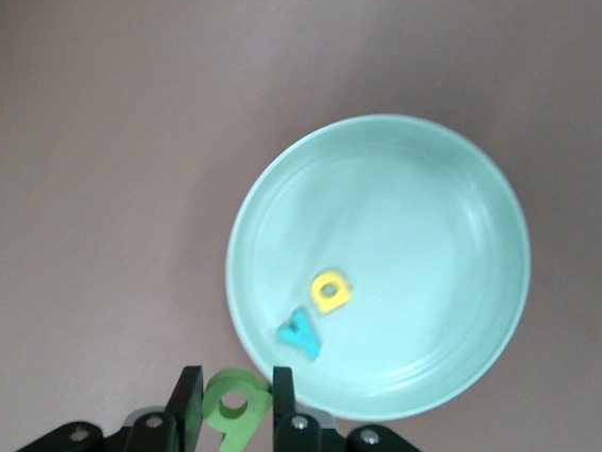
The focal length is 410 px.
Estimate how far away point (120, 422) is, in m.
0.292
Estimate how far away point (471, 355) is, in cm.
28.1
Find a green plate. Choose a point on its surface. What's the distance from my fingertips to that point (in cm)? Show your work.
Where the fingertips would meet: at (239, 392), depth: about 16.4 cm
Green plate: at (384, 199), depth: about 28.0 cm
Ahead = object depth - fingertip depth = 28.0 - 16.4 = 11.6 cm
Right of the fingertips: about 9.2 cm
Down from the fingertips: about -9.0 cm
Distance = sqrt(ahead^2 + right^2 + down^2) = sqrt(11.6^2 + 9.2^2 + (-9.0)^2) = 17.3 cm
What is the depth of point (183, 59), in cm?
27.2
